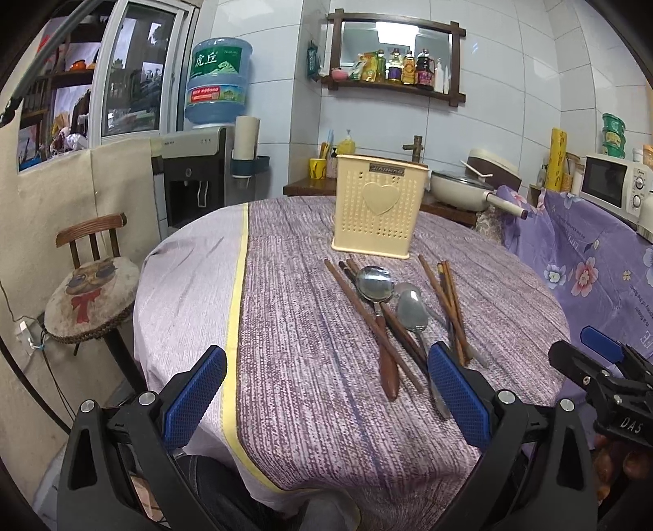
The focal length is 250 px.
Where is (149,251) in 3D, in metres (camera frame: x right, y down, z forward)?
(-0.758, -0.096, 0.867)

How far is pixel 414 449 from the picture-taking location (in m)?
0.13

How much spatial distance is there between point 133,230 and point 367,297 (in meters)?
0.96

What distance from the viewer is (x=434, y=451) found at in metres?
0.13

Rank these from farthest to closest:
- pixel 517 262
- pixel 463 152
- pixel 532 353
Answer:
pixel 463 152, pixel 517 262, pixel 532 353

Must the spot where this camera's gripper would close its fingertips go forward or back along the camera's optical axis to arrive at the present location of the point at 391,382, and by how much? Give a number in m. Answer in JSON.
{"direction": "forward", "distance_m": 0.052}

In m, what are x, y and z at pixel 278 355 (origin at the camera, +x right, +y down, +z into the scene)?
(-0.043, 0.071, 0.207)

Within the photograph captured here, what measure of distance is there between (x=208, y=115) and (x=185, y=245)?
2.355 ft

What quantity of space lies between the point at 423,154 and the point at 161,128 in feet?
4.29

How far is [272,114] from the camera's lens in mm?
899

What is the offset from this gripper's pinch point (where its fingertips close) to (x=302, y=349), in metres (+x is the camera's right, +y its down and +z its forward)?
(-0.022, 0.032, 0.087)

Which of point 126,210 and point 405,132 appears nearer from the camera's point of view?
point 126,210

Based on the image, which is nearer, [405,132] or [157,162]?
[157,162]

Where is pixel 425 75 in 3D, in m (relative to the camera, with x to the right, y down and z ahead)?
(0.482, -0.977, 0.869)

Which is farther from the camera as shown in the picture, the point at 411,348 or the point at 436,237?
the point at 436,237

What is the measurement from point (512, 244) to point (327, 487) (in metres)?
0.97

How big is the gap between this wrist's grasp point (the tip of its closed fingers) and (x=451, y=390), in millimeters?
70

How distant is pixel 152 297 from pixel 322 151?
1.22 metres

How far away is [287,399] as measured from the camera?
16.9 cm

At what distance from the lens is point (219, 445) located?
144 mm

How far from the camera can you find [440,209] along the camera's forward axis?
865 mm

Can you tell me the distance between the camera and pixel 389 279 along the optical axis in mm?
285

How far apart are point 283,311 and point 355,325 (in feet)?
0.25

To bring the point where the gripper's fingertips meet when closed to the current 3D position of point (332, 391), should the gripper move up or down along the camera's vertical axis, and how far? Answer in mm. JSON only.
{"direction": "down", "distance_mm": 56}

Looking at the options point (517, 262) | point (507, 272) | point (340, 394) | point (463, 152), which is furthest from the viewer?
point (463, 152)

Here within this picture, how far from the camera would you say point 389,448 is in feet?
0.45

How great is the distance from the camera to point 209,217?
0.53 meters
